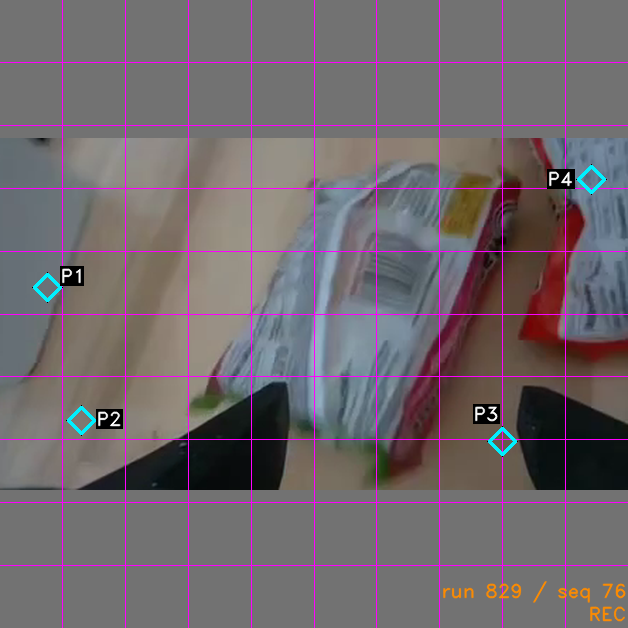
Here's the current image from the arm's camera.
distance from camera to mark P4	0.14 m.
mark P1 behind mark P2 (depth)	0.07 m.
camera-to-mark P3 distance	0.16 m.
